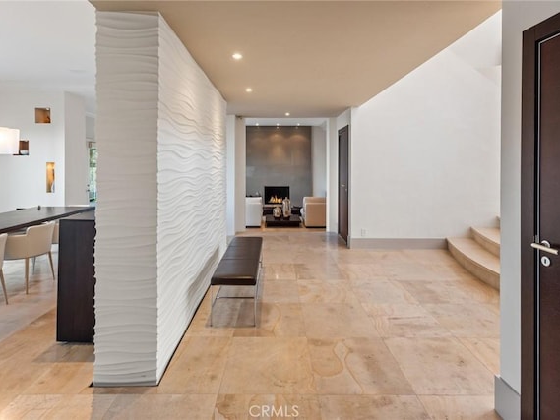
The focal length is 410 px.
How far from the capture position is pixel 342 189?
27.7ft

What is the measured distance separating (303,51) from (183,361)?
9.36 ft

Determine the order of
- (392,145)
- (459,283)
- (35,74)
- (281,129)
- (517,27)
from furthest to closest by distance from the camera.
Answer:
(281,129) → (392,145) → (35,74) → (459,283) → (517,27)

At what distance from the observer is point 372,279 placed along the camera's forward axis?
5413 mm

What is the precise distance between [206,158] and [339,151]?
4769 millimetres

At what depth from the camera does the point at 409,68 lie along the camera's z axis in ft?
14.6

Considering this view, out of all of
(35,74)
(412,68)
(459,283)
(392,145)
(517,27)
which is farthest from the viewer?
(392,145)

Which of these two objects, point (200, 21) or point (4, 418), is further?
point (200, 21)

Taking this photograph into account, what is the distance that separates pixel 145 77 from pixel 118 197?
794 millimetres

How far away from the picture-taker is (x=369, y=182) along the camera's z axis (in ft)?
24.9

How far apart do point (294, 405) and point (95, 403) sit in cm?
119

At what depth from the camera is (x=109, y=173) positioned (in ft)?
8.65

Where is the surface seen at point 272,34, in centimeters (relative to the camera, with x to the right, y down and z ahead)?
(-6, -141, 330)

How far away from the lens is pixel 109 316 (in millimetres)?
2678

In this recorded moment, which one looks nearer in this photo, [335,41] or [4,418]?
[4,418]

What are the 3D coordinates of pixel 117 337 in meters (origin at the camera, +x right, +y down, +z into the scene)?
(-1.08, 0.85, 2.69)

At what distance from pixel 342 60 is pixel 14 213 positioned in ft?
15.9

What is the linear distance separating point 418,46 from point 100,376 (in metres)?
3.65

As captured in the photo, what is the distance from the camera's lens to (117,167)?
2.64 metres

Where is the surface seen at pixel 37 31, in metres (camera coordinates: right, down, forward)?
(-2.66, -1.96, 4.43)

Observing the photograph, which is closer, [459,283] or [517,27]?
[517,27]

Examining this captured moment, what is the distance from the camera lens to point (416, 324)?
382cm

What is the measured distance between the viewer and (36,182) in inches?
306
